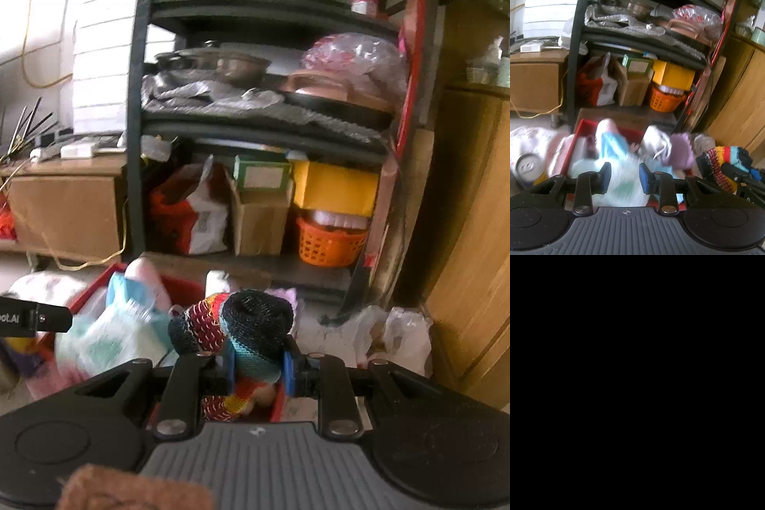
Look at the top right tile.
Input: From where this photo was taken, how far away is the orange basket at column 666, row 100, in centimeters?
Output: 74.8 centimeters
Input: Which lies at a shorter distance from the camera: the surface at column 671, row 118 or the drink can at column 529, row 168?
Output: the drink can at column 529, row 168
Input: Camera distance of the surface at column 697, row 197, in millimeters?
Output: 67 millimeters
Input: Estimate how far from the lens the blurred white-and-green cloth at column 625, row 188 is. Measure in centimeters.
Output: 20.5 centimeters
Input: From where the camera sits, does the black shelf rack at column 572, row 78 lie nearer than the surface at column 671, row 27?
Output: nope
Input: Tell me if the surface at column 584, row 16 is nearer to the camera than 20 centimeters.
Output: nope
